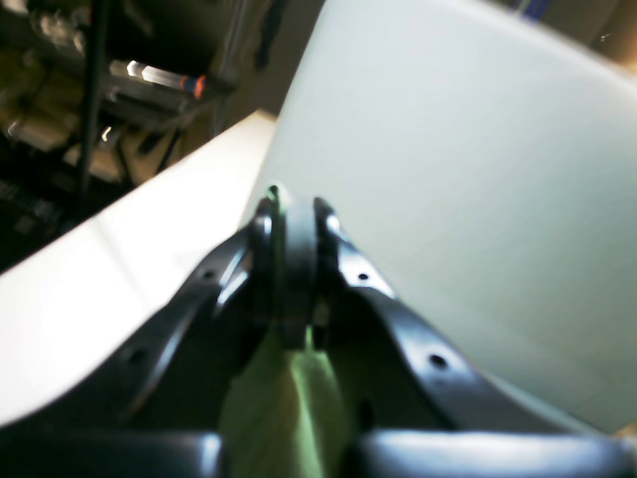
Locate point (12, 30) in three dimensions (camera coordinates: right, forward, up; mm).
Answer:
(-772, 836, 526)

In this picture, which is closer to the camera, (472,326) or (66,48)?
(472,326)

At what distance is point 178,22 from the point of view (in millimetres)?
986

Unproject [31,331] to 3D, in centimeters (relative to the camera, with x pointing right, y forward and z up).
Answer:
(-30.3, 35.1, -9.8)

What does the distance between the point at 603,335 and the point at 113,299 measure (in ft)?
2.30

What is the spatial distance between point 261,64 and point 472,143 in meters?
1.05

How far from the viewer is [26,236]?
0.76m

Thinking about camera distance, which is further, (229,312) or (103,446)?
(229,312)

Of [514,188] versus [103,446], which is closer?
[103,446]

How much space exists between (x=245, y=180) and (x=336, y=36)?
437mm

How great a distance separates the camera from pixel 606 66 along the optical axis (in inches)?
16.86

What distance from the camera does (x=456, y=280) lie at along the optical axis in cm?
57.1

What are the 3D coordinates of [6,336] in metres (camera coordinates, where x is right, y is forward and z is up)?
(-0.317, 0.336, -0.099)

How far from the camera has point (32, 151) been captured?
1.02m

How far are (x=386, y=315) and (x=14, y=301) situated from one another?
1.512 feet

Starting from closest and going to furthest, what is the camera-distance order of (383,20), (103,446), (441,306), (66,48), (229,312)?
(103,446) < (229,312) < (383,20) < (441,306) < (66,48)

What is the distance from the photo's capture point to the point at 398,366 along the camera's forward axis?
6.4 cm

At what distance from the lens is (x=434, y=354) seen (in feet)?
0.21

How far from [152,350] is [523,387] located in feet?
2.38

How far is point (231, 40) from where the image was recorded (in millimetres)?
1114

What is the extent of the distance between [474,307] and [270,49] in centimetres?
112.5

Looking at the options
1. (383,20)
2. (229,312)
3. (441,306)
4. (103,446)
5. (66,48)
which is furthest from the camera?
(66,48)

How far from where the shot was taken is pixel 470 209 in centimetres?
51.8
